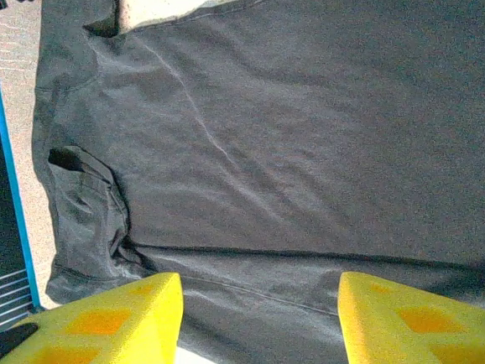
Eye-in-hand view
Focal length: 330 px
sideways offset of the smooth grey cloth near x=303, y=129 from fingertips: 0.034 metres right.
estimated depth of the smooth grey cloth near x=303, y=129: 0.248 metres.
